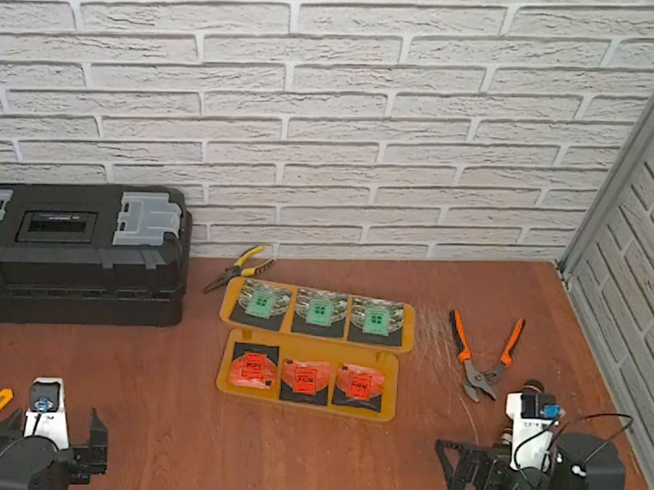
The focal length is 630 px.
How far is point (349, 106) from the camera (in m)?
1.017
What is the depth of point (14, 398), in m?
1.027
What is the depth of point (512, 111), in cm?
102.5
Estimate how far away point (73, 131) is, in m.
1.054
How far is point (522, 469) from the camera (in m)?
0.734
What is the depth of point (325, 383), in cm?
104.4
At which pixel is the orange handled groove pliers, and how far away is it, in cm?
(477, 383), 104.4 cm
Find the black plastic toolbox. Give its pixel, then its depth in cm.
(37, 254), 100.7 cm
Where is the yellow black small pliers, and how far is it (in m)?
(245, 265), 1.223 m
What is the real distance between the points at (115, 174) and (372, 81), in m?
0.467
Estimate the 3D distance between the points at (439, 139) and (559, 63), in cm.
20.2
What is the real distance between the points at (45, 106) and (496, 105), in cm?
73.1
